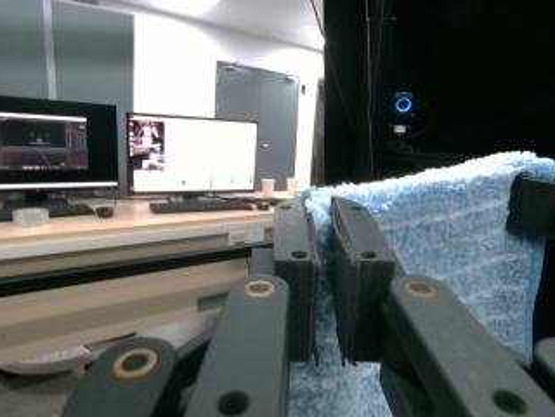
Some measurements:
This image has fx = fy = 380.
Input: What's the camera's distance to point x=271, y=198? I need it in m. Number only.
Output: 1.97
Input: What's the camera's distance to point x=99, y=160? I need it in m. Number only.
Output: 1.59
Input: What's the camera's distance to point x=117, y=141? I need it in m. Number only.
Output: 1.61
Input: What's the camera's distance to point x=108, y=96? I need it in m. Number only.
Output: 1.76
Input: What's the camera's distance to point x=127, y=129? I need it in m. Number only.
Output: 1.59
Input: What's the camera's distance to point x=519, y=245? I need it in m. Number only.
Output: 0.17
Input: How much distance separates the camera from point x=205, y=205? I need it in m. Number only.
Output: 1.70
Input: Judging from the image, how far is point x=271, y=198 from point x=519, y=245? I need it in m. Number only.
Output: 1.80
